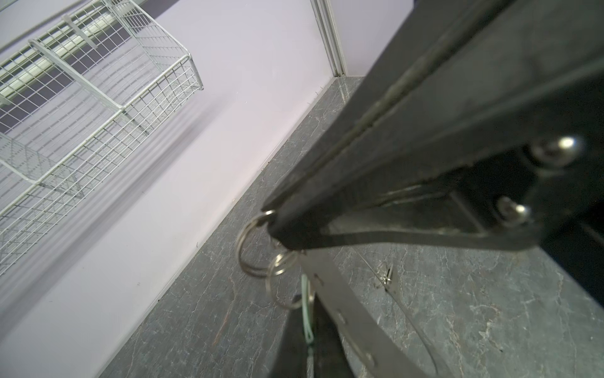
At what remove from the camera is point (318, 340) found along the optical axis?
0.069 meters

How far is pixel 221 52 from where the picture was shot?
1.554 ft

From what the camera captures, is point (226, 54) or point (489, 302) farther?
point (226, 54)

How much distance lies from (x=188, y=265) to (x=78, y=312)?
7.84 inches

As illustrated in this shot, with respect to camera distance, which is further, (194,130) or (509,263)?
(194,130)

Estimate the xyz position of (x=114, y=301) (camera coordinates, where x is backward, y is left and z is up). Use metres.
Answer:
(-0.451, 0.408, -0.229)

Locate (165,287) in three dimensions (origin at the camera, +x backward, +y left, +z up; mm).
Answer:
(-489, 323, -219)

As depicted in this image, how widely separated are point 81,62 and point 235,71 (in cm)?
26.8

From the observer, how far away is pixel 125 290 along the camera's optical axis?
46.1 cm

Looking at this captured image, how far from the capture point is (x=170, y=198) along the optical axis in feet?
1.570

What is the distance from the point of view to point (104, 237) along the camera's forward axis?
41.6 cm

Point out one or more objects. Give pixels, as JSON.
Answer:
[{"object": "key ring", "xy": [240, 250]}]

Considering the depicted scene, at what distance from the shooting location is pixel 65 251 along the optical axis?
1.260 feet

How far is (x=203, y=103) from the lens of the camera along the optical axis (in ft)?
1.564

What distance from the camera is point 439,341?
0.844 feet

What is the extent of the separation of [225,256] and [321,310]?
17.34 inches

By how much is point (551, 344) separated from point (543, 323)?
0.018 metres

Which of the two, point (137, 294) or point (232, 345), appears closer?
point (232, 345)
